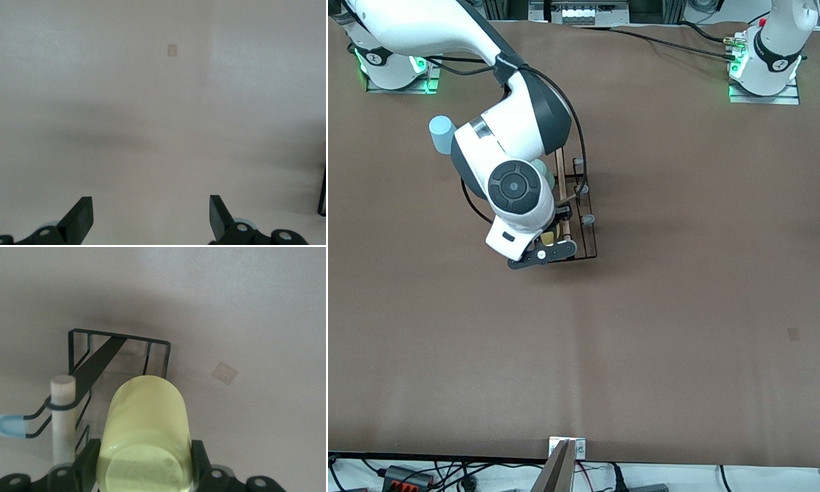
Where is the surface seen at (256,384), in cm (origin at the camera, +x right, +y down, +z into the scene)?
(12.7, 2.1, 31.5)

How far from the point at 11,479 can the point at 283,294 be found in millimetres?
304

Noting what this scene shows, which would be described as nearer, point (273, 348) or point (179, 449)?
point (179, 449)

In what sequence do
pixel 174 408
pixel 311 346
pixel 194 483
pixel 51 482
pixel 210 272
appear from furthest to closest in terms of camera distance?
pixel 311 346
pixel 210 272
pixel 174 408
pixel 194 483
pixel 51 482

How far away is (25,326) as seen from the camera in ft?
0.986

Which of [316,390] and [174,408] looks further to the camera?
[316,390]

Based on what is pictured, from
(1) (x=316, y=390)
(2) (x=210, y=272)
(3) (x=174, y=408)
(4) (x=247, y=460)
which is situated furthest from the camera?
(4) (x=247, y=460)

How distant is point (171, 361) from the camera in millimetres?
309

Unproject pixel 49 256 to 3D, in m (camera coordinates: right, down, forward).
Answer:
(-0.134, -0.133, 0.269)

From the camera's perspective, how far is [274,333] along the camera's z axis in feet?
0.948

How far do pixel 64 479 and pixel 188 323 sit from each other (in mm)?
226

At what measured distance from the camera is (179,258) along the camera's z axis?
264 millimetres

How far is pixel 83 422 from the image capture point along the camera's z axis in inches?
13.79

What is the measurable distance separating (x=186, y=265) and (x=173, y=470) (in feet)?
0.733

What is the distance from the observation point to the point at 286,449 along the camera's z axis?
1.148 feet

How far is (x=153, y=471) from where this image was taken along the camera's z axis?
0.436 ft

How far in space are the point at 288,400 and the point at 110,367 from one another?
9.87 inches

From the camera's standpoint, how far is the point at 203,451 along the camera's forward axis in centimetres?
14.0

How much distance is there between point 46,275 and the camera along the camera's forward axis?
0.909 ft

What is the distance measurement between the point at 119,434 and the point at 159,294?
0.635 feet

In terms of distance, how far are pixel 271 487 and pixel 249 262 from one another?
24.2 cm

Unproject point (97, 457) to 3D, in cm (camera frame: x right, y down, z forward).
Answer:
(-4.1, 5.5, 14.3)

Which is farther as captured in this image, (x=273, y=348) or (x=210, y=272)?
(x=273, y=348)
